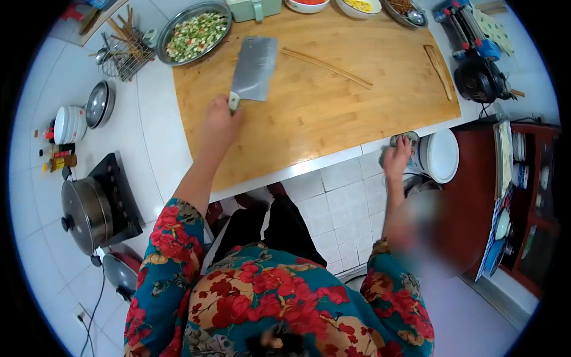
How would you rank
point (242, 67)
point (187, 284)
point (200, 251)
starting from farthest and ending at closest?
point (242, 67), point (200, 251), point (187, 284)

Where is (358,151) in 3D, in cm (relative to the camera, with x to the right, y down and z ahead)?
(18.9, -7.5, 46.6)

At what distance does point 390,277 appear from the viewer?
24.9 cm

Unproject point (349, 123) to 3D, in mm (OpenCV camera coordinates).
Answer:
(154, -142, 429)

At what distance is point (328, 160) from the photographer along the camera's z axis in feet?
1.506

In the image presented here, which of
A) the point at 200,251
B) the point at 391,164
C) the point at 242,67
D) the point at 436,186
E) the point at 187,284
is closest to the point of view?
the point at 187,284

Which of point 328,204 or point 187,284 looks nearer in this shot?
point 187,284

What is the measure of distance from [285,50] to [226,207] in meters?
1.097

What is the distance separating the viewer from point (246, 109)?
1.314 feet

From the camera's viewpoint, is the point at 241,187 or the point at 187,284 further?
the point at 241,187

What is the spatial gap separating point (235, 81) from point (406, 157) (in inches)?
19.20

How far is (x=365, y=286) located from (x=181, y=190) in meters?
0.370

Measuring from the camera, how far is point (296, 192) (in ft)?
4.044

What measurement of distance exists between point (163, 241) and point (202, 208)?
0.090m

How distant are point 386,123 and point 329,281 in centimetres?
42.2

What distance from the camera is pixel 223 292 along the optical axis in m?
0.178

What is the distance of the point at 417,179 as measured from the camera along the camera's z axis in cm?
112.1

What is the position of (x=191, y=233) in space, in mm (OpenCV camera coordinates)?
(-152, 84, 249)

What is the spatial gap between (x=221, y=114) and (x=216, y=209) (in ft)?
3.022

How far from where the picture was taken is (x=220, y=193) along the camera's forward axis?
43.2 centimetres

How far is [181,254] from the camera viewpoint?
221 millimetres

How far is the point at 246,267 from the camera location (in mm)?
228

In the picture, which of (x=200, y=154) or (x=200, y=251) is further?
(x=200, y=154)
